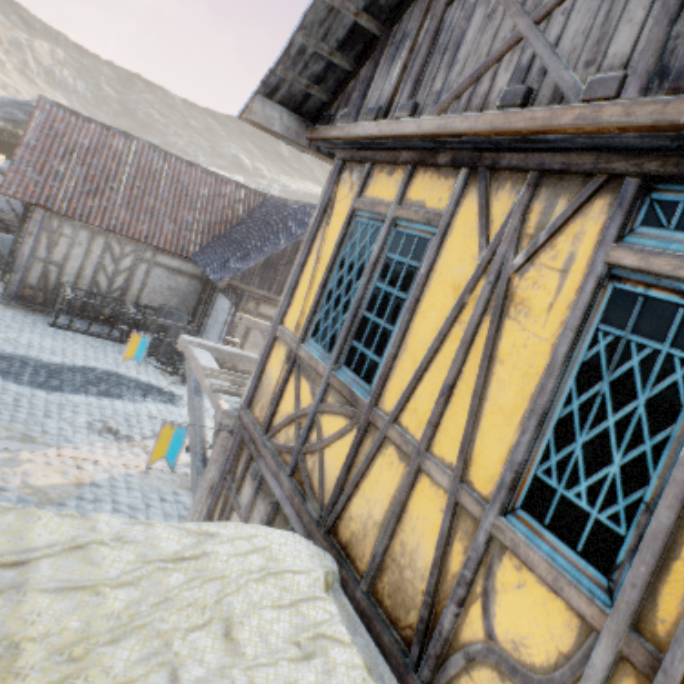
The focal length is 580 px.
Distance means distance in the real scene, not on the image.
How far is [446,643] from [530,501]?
86 cm

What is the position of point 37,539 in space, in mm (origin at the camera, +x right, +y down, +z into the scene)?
(-1419, 936, 3049)

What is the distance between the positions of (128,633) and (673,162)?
122 inches

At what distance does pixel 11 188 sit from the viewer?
59.1 ft

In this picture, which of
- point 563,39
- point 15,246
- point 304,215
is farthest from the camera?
point 15,246

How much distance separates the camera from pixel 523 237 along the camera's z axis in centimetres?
321

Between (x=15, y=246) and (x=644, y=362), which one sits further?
(x=15, y=246)

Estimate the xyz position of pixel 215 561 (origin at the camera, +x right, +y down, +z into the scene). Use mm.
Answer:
(-658, 1188, 3337)

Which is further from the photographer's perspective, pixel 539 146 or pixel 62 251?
pixel 62 251

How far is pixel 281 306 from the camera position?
20.1 feet

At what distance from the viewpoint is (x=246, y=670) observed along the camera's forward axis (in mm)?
2628

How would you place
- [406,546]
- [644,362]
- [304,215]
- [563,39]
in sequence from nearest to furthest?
1. [644,362]
2. [563,39]
3. [406,546]
4. [304,215]

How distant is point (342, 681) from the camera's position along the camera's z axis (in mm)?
2730

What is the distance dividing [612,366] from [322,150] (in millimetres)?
4539

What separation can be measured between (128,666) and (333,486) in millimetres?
1941

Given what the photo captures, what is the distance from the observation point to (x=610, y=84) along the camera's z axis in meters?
2.50

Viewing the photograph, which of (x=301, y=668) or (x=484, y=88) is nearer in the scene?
(x=301, y=668)

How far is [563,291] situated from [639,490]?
106 centimetres

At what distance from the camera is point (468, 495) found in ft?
9.89

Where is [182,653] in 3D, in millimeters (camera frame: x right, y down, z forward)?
(-646, 1312, 2617)

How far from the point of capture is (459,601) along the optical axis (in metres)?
2.86

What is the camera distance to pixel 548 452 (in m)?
2.65

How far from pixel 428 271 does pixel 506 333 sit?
38.3 inches
